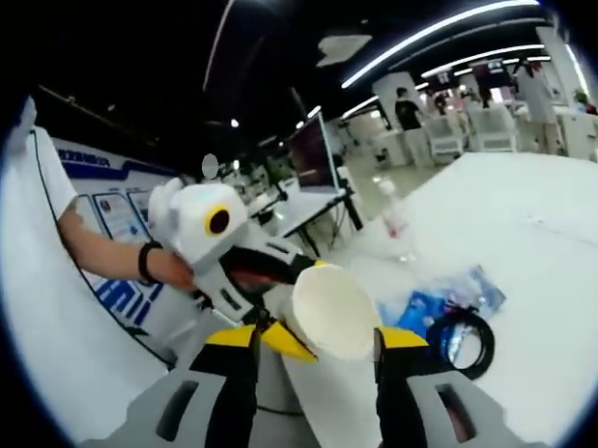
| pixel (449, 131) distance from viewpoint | 1.835 metres. |
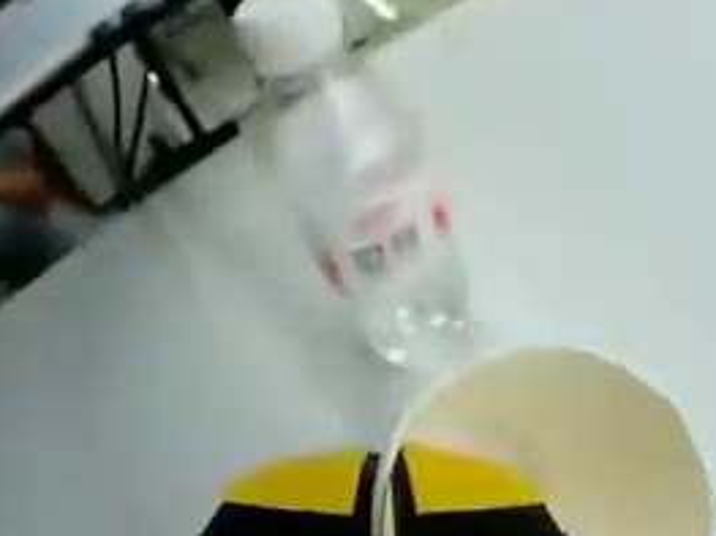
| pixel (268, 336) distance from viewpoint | 0.312 metres. |
